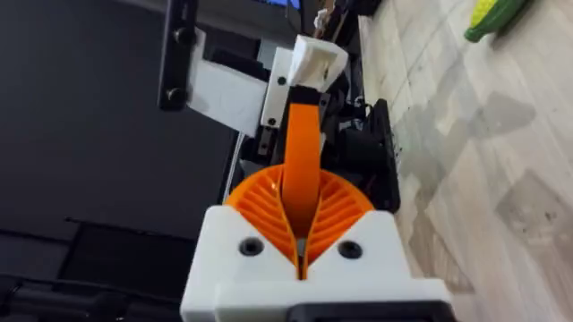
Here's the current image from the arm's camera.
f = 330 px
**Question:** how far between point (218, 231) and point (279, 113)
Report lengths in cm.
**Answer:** Roughly 18 centimetres in a straight line.

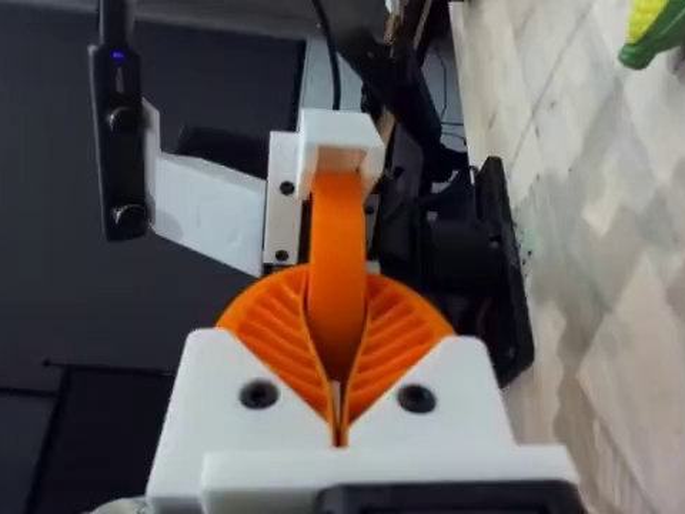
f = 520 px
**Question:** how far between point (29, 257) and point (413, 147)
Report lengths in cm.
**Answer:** Roughly 242 centimetres in a straight line.

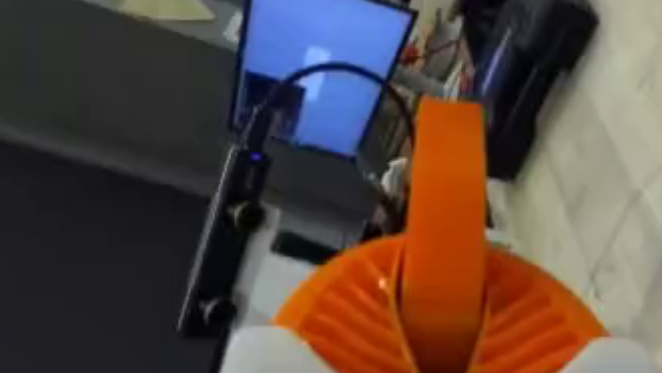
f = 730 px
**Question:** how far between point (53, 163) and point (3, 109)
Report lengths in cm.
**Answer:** Roughly 39 centimetres in a straight line.

